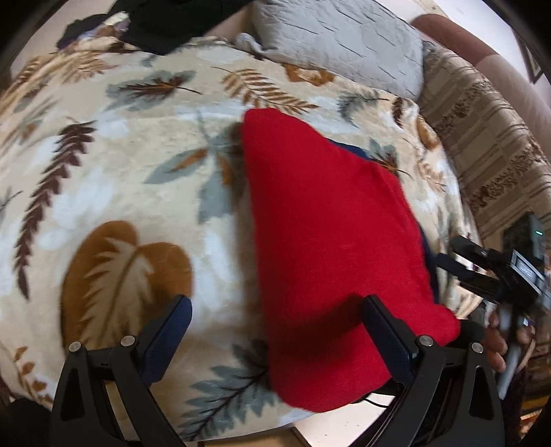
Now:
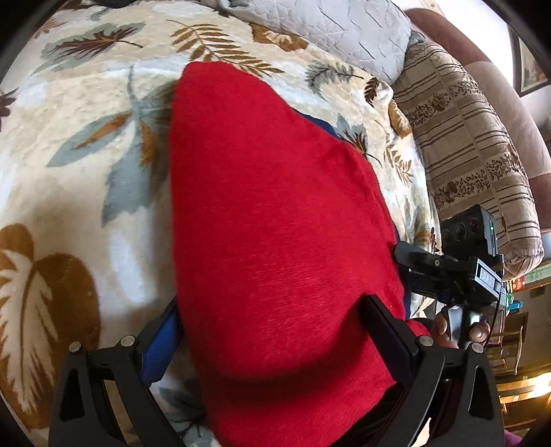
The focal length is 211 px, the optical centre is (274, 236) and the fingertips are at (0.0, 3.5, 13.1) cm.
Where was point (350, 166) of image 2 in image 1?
[378, 183]
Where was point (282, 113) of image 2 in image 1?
[323, 146]
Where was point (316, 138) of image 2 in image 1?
[348, 162]
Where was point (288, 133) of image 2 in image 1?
[328, 160]
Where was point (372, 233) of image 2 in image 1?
[405, 239]
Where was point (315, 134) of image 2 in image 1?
[348, 159]
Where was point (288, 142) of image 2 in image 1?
[329, 166]
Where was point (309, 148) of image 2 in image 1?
[345, 169]
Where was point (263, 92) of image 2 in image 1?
[306, 130]
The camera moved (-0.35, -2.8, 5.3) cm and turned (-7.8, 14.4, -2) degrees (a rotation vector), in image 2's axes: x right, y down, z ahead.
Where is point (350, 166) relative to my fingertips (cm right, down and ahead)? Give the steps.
Same point in image 1: (378, 183)
Lens distortion: too large to triangulate
Depth by eye ≈ 15.9 cm
Right of the camera ≈ 6.2 cm
Down from the camera ≈ -5.8 cm
From the fingertips = (right, down, depth) − fingertips = (6.2, -5.8, 15.9) − (0.0, 3.5, 13.1) = (6.2, -9.3, 2.8) cm
Is that point where the fingertips would close? no
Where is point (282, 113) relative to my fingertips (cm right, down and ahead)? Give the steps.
Same point in image 1: (323, 146)
Lens distortion: too large to triangulate
Depth by eye ≈ 12.9 cm
Right of the camera ≈ 0.6 cm
Down from the camera ≈ -8.6 cm
From the fingertips = (right, down, depth) − fingertips = (0.6, -8.6, 12.9) − (0.0, 3.5, 13.1) = (0.6, -12.1, -0.2) cm
Is that point where the fingertips would close? no
